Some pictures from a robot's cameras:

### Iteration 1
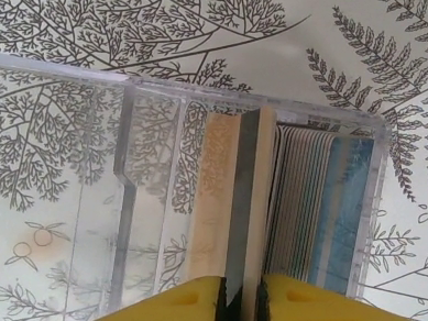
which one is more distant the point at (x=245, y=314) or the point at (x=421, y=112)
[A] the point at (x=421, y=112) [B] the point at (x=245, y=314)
[A] the point at (x=421, y=112)

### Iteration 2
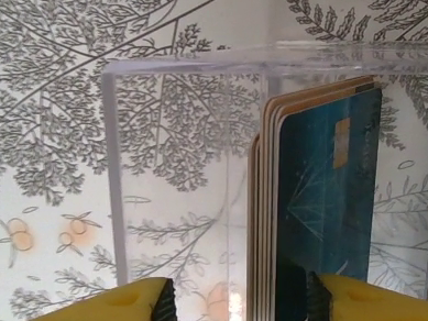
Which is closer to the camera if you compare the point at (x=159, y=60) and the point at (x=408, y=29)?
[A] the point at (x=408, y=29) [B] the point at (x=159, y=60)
[A] the point at (x=408, y=29)
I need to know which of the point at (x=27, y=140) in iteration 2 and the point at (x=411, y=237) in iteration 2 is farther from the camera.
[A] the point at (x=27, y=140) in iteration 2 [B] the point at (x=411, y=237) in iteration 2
[A] the point at (x=27, y=140) in iteration 2
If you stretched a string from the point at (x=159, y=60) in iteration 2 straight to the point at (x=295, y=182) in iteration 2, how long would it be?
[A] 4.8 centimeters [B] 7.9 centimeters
[B] 7.9 centimeters
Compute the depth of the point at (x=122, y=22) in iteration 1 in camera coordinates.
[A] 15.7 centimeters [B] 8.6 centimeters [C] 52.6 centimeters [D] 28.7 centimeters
[A] 15.7 centimeters
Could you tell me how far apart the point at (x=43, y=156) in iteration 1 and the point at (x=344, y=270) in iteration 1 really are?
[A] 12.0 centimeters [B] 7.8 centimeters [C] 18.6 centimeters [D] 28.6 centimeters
[A] 12.0 centimeters
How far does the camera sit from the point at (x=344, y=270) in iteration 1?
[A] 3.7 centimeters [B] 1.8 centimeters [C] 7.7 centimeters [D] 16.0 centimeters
[D] 16.0 centimeters
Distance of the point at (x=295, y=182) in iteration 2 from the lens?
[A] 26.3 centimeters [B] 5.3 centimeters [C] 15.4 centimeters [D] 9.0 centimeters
[D] 9.0 centimeters
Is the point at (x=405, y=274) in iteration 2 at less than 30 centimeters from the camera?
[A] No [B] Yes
[B] Yes
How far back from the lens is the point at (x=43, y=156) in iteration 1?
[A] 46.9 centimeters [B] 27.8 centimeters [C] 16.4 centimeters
[C] 16.4 centimeters
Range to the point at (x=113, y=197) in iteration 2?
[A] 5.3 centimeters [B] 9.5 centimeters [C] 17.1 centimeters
[C] 17.1 centimeters
